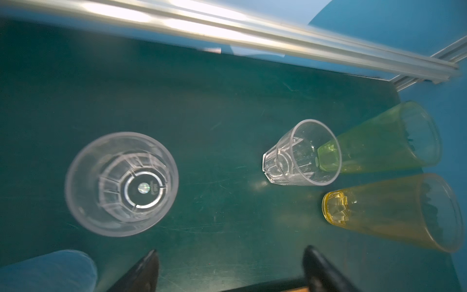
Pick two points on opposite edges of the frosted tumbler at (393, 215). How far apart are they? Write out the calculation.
Actual span: about 7.5 cm
Endpoints: (388, 238), (402, 178)
Span in pixels = sqrt((402 - 388)^2 + (238 - 178)^2) = 62 px
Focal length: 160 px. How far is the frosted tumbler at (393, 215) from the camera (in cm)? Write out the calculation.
Distance = focal length * actual span / span in pixels = 160 * 7.5 / 62 = 19.4 cm
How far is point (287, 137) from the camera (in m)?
0.215
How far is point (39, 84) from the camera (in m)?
0.206
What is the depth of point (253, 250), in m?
0.247
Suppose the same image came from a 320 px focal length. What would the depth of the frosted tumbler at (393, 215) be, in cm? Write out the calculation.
Distance = focal length * actual span / span in pixels = 320 * 7.5 / 62 = 38.7 cm
